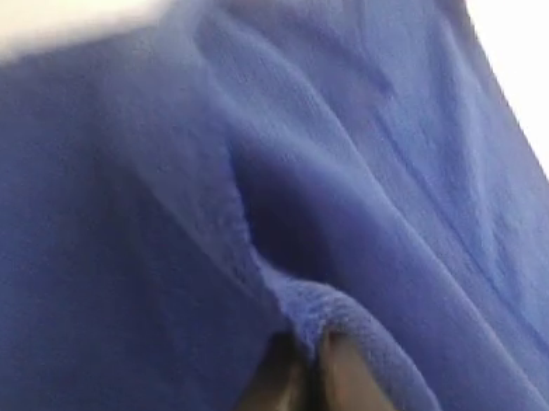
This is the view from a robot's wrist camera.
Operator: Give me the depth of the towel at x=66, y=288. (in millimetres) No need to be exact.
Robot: Approx. 178 mm.
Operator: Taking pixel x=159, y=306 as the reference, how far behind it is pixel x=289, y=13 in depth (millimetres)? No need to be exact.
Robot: Approx. 53 mm.
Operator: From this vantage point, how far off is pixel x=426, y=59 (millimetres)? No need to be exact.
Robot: Approx. 264 mm.
